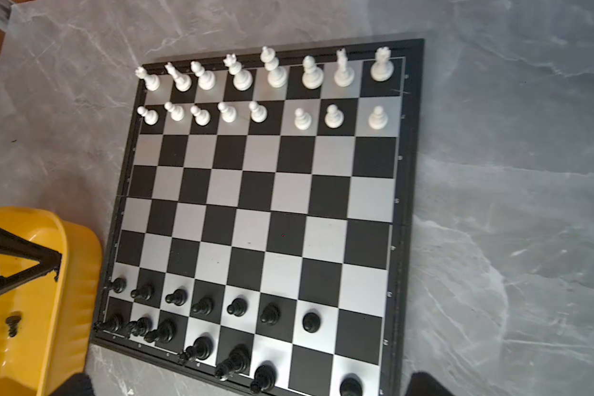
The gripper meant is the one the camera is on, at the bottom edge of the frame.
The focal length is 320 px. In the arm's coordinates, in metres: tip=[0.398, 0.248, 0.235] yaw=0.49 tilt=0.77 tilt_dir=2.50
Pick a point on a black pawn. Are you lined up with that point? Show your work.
Black pawn: pixel (264, 378)
Where the gripper would land if it went straight down: (333, 317)
Offset right in the image: about -0.059 m
Offset up in the image: about -0.048 m
Image right, in the arm's axes = (cos(yaw), sin(yaw)) = (cos(0.49), sin(0.49)) = (0.882, 0.471)
Image up, in the arm's axes = (-sin(yaw), cos(yaw)) = (-0.471, 0.882)
Move = offset right * image right + offset up * image up = -0.059 * (0.882, 0.471) + (-0.048) * (-0.471, 0.882) = (-0.029, -0.070) m
Goal = tip + move = (0.398, 0.248) + (-0.029, -0.070) = (0.369, 0.178) m
Distance to move = sqrt((-0.029)^2 + (-0.070)^2) = 0.076 m
Lined up (within 0.02 m)? 0.076 >= 0.02, so no
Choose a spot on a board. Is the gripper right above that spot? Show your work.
Board: pixel (264, 213)
Where the gripper would land if it went straight down: (333, 317)
Offset right in the image: about -0.061 m
Offset up in the image: about 0.090 m
Image right, in the arm's axes = (cos(yaw), sin(yaw)) = (cos(0.49), sin(0.49)) = (0.882, 0.471)
Image up, in the arm's axes = (-sin(yaw), cos(yaw)) = (-0.471, 0.882)
Move = offset right * image right + offset up * image up = -0.061 * (0.882, 0.471) + 0.090 * (-0.471, 0.882) = (-0.096, 0.051) m
Goal = tip + move = (0.398, 0.248) + (-0.096, 0.051) = (0.302, 0.299) m
Distance to move = sqrt((-0.096)^2 + 0.051^2) = 0.109 m
Lined up (within 0.02 m)? 0.109 >= 0.02, so no
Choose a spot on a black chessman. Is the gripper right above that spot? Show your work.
Black chessman: pixel (200, 350)
Where the gripper would land if it went straight down: (333, 317)
Offset right in the image: about -0.122 m
Offset up in the image: about -0.030 m
Image right, in the arm's axes = (cos(yaw), sin(yaw)) = (cos(0.49), sin(0.49)) = (0.882, 0.471)
Image up, in the arm's axes = (-sin(yaw), cos(yaw)) = (-0.471, 0.882)
Move = offset right * image right + offset up * image up = -0.122 * (0.882, 0.471) + (-0.030) * (-0.471, 0.882) = (-0.093, -0.084) m
Goal = tip + move = (0.398, 0.248) + (-0.093, -0.084) = (0.305, 0.164) m
Distance to move = sqrt((-0.093)^2 + (-0.084)^2) = 0.125 m
Lined up (within 0.02 m)? 0.125 >= 0.02, so no
